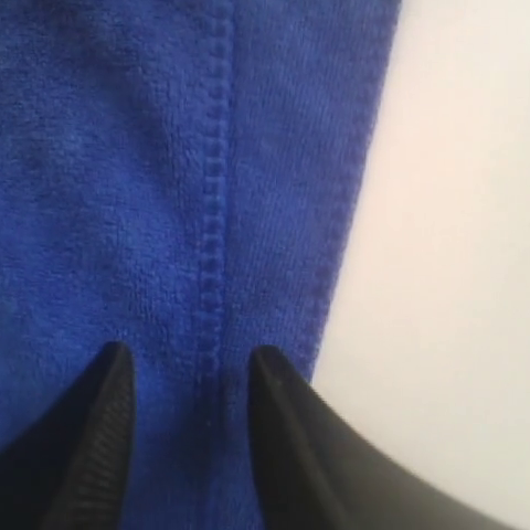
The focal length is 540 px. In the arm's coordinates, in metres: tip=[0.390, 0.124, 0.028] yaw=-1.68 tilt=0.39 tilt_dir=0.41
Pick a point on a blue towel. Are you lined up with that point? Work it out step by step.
Blue towel: pixel (71, 176)
Where the gripper would land: (191, 378)
Offset right in the picture: about -0.030 m
Offset up in the picture: about 0.047 m
Picture right, in the arm's axes = (cos(yaw), sin(yaw)) = (cos(-1.68), sin(-1.68)) = (-0.109, -0.994)
Picture up, in the arm's axes = (-sin(yaw), cos(yaw)) = (0.994, -0.109)
Move = offset right * picture right + offset up * picture up = -0.030 * (-0.109, -0.994) + 0.047 * (0.994, -0.109) = (0.050, 0.025) m
Goal = tip + move = (0.390, 0.124) + (0.050, 0.025) = (0.440, 0.149) m
Distance to move = sqrt(0.050^2 + 0.025^2) = 0.056 m
Lined up (within 0.02 m)? 0.056 >= 0.02, so no
